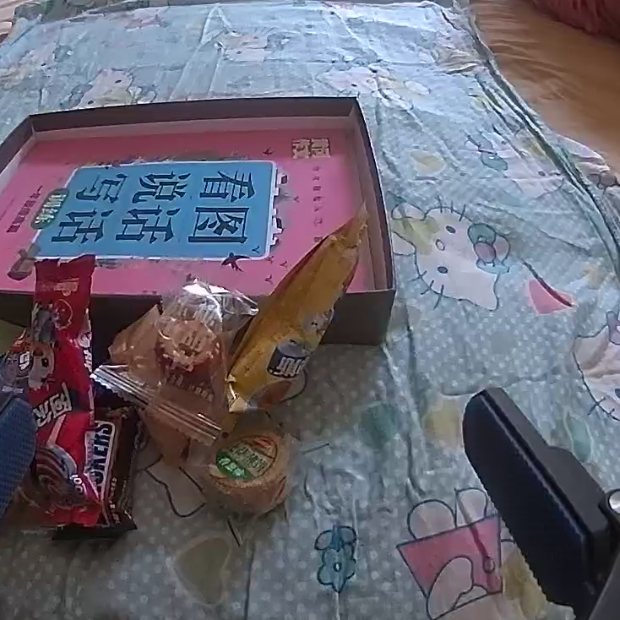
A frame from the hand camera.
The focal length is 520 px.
Width of the yellow packet located at column 301, row 314 greater than 1.2 cm? (yes/no)
Yes.

What is the length of the yellow packet located at column 301, row 314 at its widest or tallest, whichever is longer? Answer in centimetres.
8.8

the pink book located at column 174, row 204 or the red packet located at column 64, row 373 nearer to camera
red packet

Along the viewing direction, how far away is the yellow packet located at column 301, row 314? Answer in centimetres.
22.4

